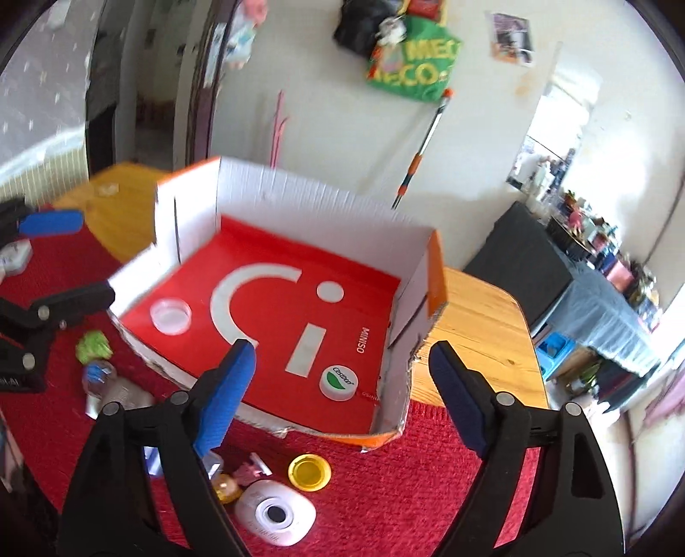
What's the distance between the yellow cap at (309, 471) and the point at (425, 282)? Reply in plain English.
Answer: Approximately 0.197 meters.
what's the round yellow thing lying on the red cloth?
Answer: a bottle cap
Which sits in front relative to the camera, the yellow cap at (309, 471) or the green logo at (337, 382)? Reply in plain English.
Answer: The yellow cap sits closer.
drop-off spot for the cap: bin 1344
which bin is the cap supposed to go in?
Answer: bin 1344
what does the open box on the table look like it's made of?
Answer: cardboard
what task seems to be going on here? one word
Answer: sorting
